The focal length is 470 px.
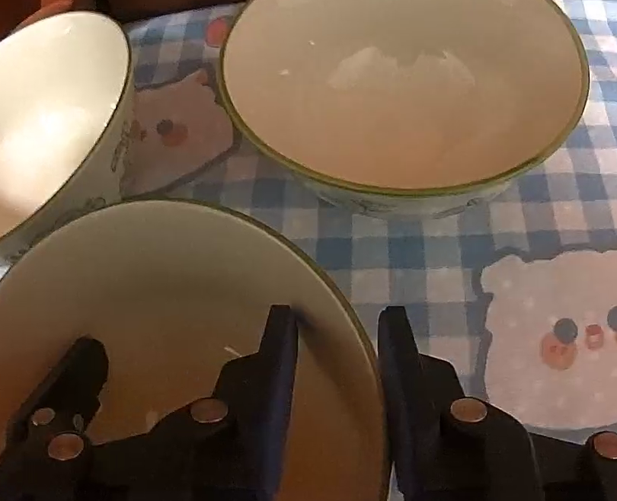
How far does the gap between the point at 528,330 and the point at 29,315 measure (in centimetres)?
17.4

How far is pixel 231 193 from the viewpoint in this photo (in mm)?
209

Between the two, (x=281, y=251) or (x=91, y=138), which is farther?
(x=91, y=138)

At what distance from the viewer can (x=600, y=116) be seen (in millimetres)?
197

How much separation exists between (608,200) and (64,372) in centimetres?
22.1

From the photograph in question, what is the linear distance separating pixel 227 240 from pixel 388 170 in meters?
0.083

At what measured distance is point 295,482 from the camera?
112 mm

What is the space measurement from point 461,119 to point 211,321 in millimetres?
124

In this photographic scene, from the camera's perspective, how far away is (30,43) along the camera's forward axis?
0.597ft

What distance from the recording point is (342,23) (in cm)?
17.6

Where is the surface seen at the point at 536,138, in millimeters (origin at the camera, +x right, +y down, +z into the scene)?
(71, -34, 130)

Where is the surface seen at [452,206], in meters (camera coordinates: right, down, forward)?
(0.042, -0.012, 0.132)

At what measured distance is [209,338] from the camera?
0.139m

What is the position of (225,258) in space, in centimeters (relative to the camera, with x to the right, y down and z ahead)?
(-2.2, 0.2, 12.5)

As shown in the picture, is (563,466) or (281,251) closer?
(563,466)

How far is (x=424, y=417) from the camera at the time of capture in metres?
0.078

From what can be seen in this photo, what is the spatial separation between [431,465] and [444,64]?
165mm

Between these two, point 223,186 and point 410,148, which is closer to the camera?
point 410,148

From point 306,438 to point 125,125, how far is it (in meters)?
0.120

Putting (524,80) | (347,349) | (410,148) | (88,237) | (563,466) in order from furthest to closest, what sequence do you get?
(410,148)
(524,80)
(88,237)
(347,349)
(563,466)

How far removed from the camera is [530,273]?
17.3 centimetres

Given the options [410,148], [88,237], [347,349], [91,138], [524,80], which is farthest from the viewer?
[91,138]

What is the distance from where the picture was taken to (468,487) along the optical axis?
0.211 feet
